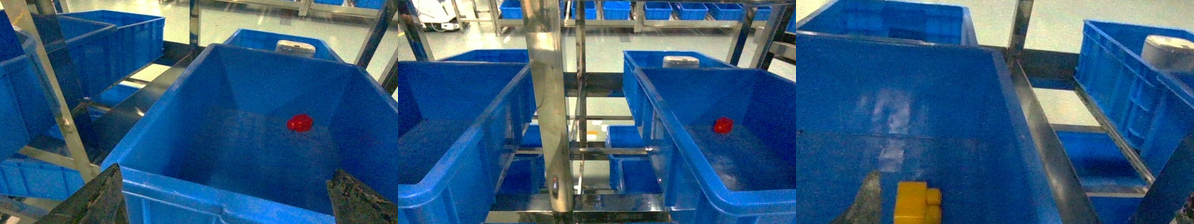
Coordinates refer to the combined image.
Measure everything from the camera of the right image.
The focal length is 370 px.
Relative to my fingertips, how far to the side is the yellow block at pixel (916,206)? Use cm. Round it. 10 cm to the left
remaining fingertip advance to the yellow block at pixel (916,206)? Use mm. approx. 265 mm
